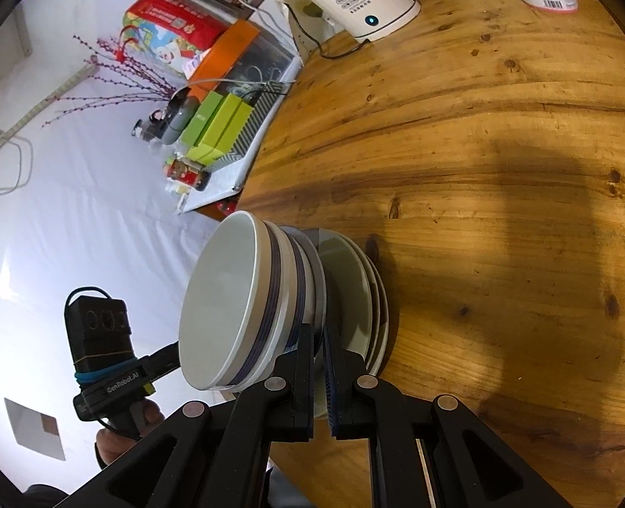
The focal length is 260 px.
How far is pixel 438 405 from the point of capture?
6.1 centimetres

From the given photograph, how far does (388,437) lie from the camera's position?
50mm

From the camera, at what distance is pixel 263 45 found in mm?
567

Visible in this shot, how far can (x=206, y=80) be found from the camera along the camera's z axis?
1.738ft

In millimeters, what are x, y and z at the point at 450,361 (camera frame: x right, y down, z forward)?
(80, 62, 126)

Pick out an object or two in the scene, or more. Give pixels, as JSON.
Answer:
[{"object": "kettle", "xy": [352, 3]}]

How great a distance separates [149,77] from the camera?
0.672m

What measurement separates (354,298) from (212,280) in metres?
0.109

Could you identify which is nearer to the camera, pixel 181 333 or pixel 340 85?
pixel 181 333

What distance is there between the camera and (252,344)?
11.1cm

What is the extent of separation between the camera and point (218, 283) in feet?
0.613

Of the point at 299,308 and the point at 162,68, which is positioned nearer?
the point at 299,308

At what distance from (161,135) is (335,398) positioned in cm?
74.1

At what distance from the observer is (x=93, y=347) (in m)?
0.160

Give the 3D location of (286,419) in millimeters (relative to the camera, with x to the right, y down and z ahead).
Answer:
(-8, 49, 65)

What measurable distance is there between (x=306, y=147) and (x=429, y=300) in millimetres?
270

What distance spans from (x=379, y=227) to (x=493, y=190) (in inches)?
3.72

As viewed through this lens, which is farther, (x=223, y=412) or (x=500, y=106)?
(x=500, y=106)
